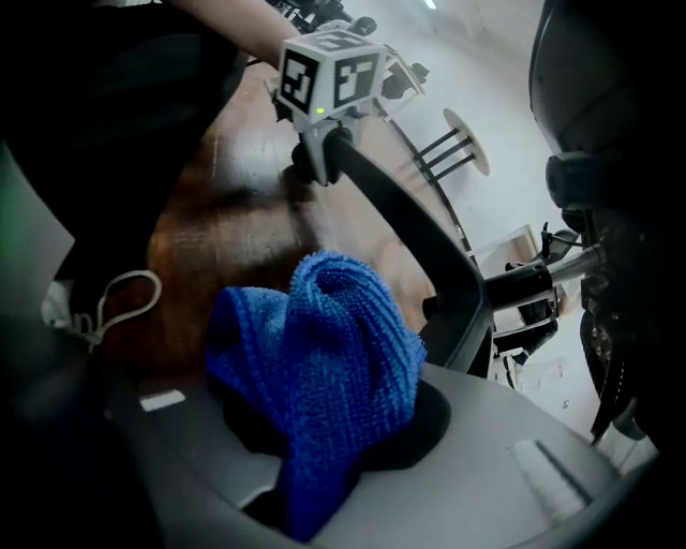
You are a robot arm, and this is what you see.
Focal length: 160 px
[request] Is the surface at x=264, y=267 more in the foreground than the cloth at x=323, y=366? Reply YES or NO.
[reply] NO.
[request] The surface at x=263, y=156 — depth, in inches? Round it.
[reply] The depth is 9 inches.
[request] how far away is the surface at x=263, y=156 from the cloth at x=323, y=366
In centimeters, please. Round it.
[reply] Straight line: 32 centimeters.
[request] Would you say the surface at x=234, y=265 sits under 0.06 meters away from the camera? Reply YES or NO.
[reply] NO.
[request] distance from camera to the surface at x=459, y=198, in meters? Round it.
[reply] Somewhere near 1.97 meters.
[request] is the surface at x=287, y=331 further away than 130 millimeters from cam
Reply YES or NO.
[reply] NO.
